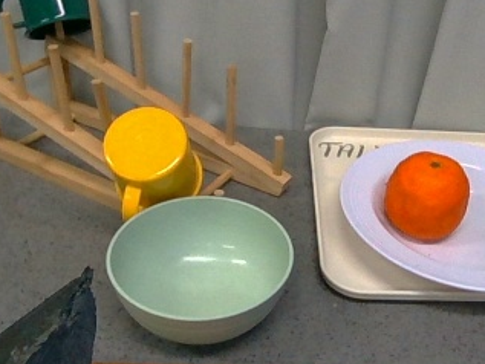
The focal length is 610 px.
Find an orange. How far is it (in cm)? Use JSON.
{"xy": [427, 195], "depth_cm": 51.8}
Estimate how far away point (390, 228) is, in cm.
55.9
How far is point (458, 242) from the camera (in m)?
0.57
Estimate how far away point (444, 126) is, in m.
0.72
